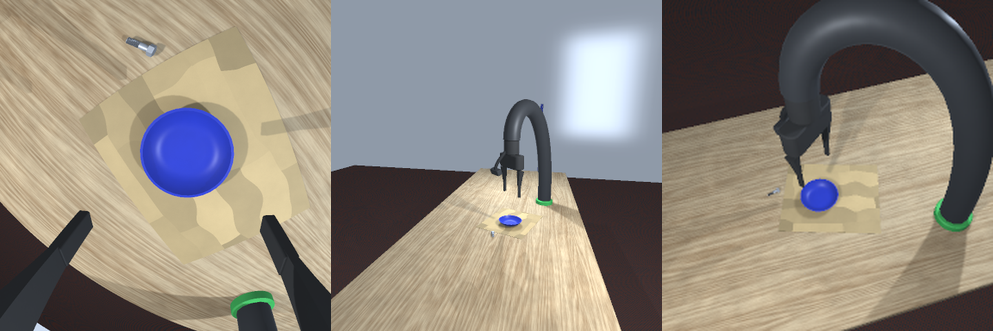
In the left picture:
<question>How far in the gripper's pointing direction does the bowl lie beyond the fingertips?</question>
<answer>~5.3 in.</answer>
